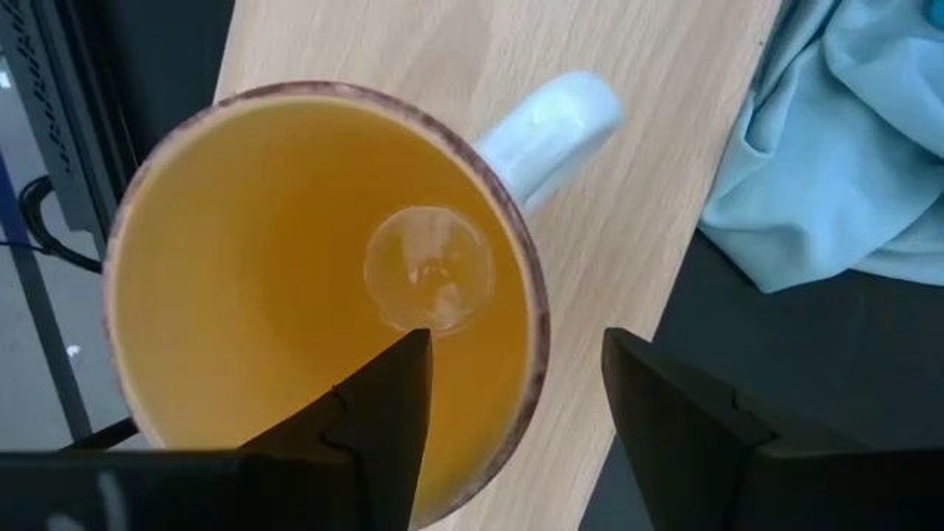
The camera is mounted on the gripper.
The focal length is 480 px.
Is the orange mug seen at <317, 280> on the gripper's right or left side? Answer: left
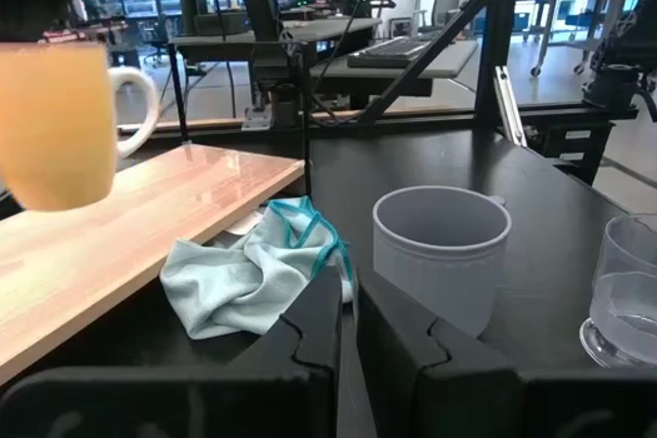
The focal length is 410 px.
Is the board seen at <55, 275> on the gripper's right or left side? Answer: left
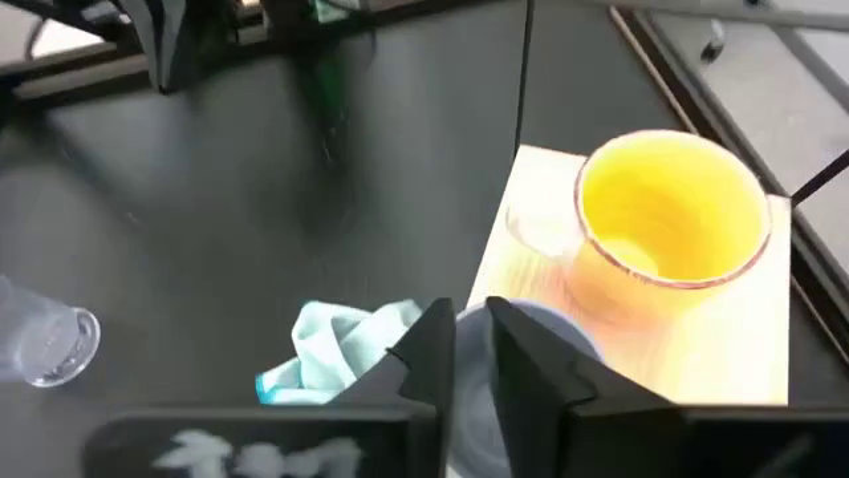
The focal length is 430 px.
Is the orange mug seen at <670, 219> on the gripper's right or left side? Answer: right
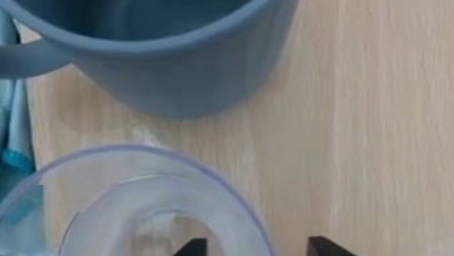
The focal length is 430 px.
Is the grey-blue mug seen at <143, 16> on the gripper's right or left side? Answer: left
